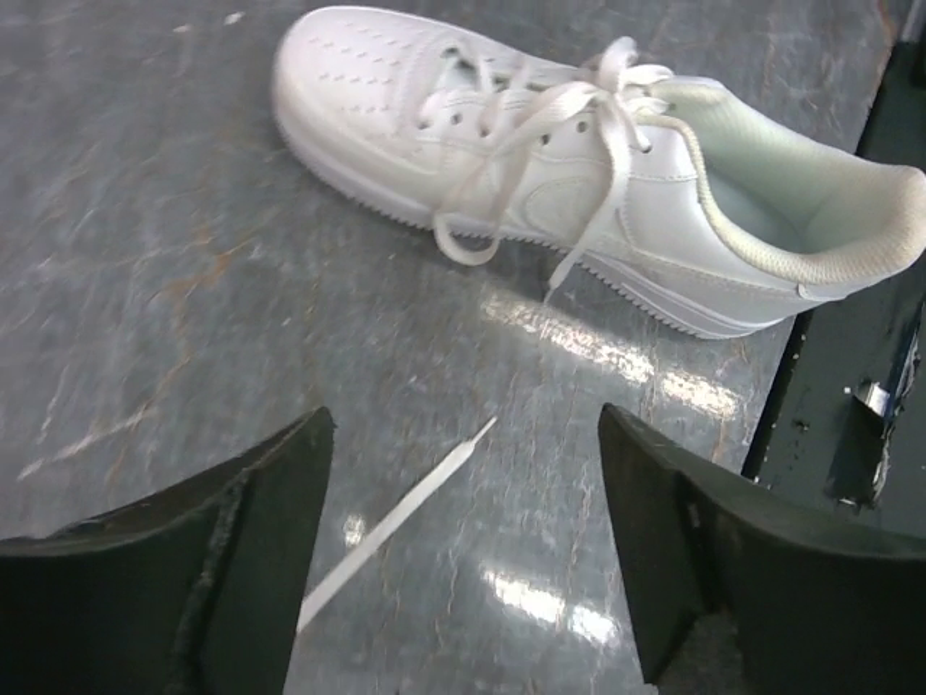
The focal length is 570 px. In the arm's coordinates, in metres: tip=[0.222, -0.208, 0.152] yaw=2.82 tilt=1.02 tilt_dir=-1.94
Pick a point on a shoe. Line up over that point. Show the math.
Shoe: at (728, 223)
Spot straight below the gripper: (448, 425)
Error right in the image ≈ 0.105 m
Error up in the image ≈ 0.075 m
Image right, in the arm's axes = (cos(yaw), sin(yaw)) = (cos(2.82), sin(2.82)) = (-0.949, 0.316)
Image up, in the arm's axes = (-sin(yaw), cos(yaw)) = (-0.316, -0.949)
Move = error right * image right + error up * image up = 0.105 * (-0.949, 0.316) + 0.075 * (-0.316, -0.949) = (-0.123, -0.038) m
Target = tip + move = (0.222, -0.208) + (-0.123, -0.038) = (0.099, -0.246) m
Distance to move = sqrt((-0.123)^2 + (-0.038)^2) = 0.129 m
Lined up before the move (within 0.02 m)? 0.129 >= 0.02, so no
